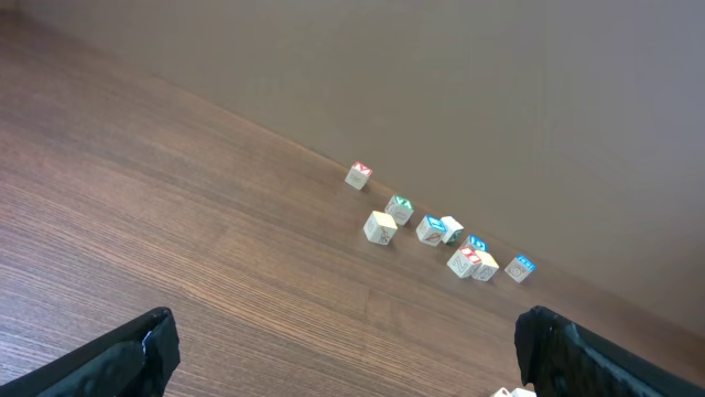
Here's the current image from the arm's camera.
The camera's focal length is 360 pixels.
How far must I push the gripper forward so the fingertips line up with the animal cube at (380, 226) (m)? -> 0.325 metres.
How far does the animal cube at (380, 226) sit to either side of the jaws (m)? -> Right 0.034 metres.
